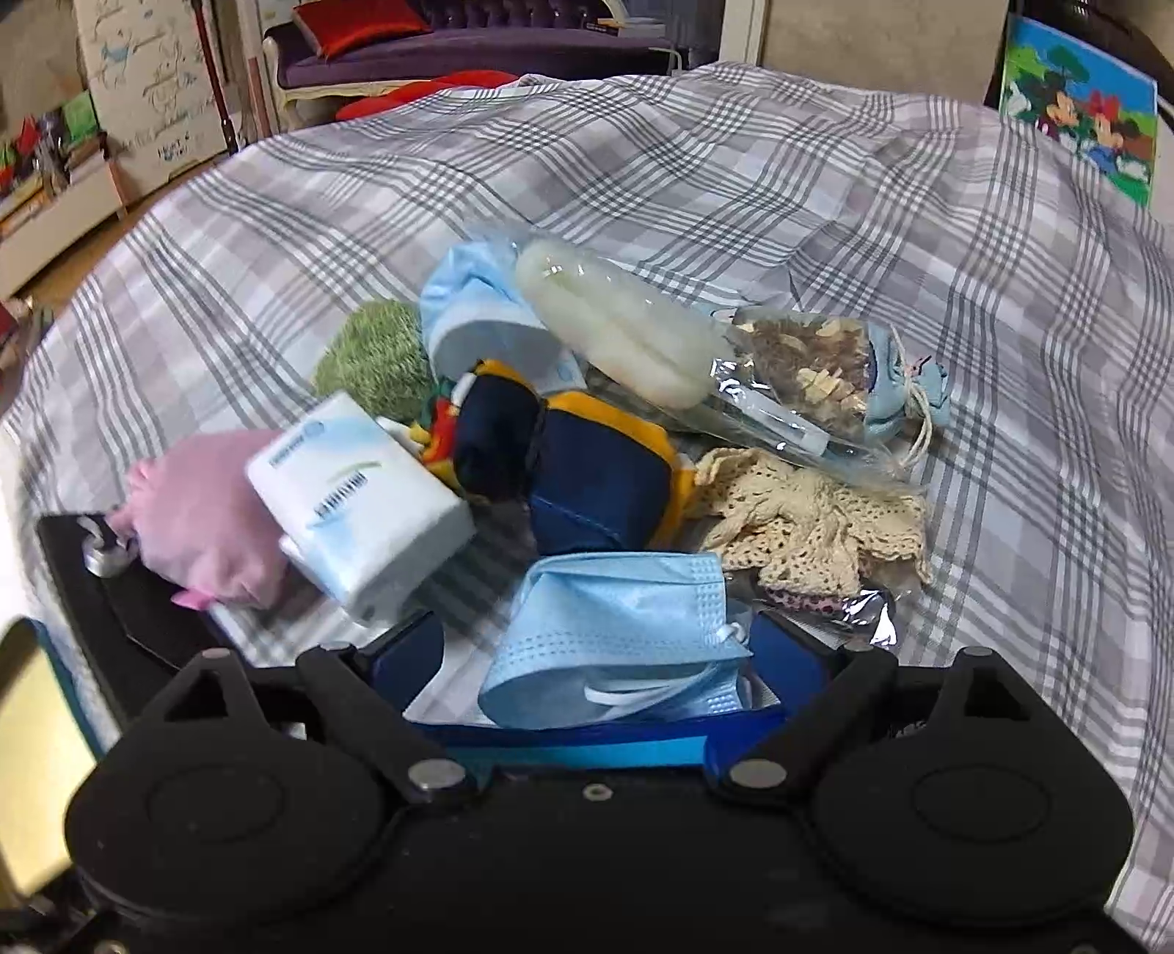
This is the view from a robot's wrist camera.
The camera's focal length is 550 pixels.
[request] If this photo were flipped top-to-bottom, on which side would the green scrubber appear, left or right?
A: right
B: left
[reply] B: left
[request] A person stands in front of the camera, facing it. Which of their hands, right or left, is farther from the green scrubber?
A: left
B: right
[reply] A: left
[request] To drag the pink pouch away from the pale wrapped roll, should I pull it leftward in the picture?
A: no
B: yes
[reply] B: yes
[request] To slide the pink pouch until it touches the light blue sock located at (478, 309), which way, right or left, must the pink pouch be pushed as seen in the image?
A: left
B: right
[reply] B: right
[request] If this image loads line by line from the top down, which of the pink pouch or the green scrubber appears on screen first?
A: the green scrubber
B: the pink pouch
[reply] A: the green scrubber
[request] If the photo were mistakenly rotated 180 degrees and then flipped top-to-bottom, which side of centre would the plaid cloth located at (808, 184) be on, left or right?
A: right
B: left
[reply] B: left
